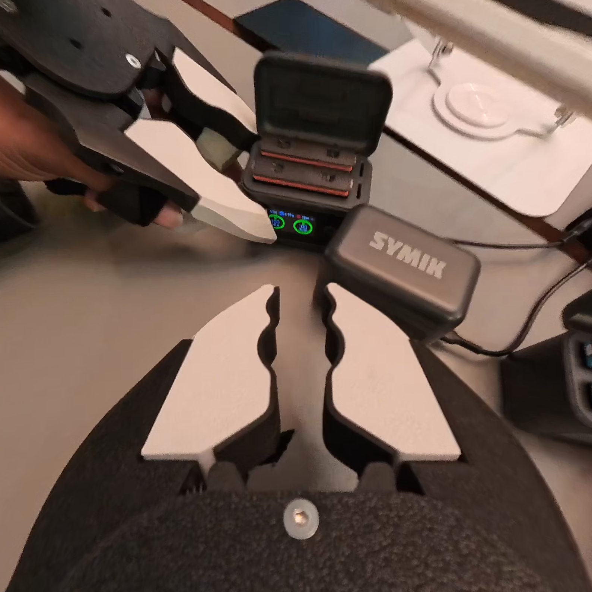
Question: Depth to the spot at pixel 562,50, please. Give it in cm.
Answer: 14.6

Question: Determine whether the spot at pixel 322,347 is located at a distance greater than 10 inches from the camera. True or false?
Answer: false

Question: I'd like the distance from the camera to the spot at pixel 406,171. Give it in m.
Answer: 0.261

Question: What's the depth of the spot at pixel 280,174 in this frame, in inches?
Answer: 6.9

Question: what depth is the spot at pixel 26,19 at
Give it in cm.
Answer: 12.1

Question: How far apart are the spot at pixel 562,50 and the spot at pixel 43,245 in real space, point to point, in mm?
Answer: 314

